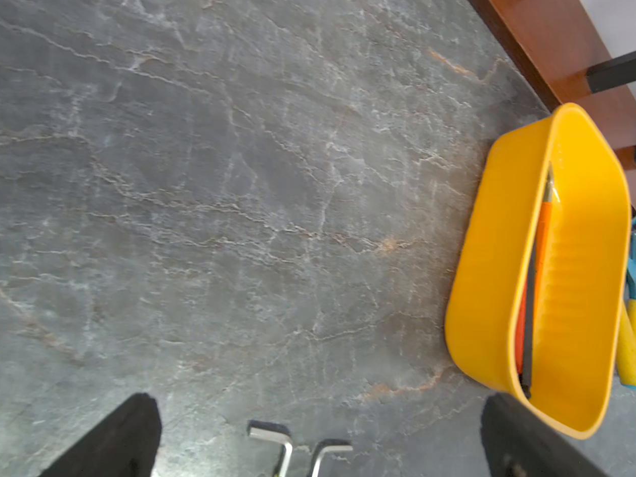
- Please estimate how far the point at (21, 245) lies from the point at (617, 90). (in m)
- 0.656 metres
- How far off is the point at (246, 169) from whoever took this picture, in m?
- 0.206 metres
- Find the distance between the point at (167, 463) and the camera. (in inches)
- 7.2 inches
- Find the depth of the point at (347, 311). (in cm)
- 24.3 centimetres
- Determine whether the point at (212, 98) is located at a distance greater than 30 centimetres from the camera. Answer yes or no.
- no
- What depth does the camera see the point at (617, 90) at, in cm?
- 46.3 centimetres
